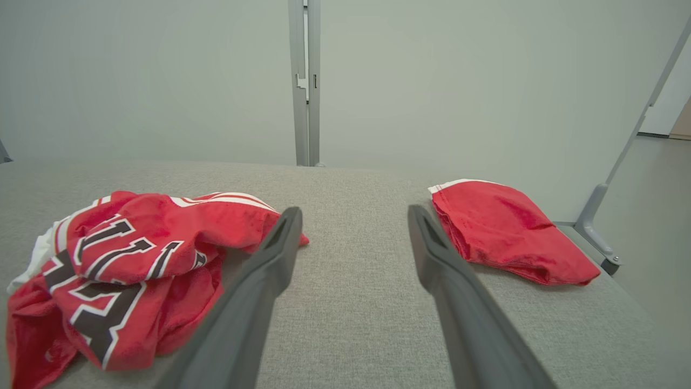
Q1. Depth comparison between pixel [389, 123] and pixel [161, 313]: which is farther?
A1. pixel [389, 123]

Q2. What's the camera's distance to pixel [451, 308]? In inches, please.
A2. 2.7 in

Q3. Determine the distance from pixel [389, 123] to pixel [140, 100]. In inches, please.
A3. 28.7 in

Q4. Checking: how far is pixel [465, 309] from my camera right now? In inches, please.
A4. 2.6 in

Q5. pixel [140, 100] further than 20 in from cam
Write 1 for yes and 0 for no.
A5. 1

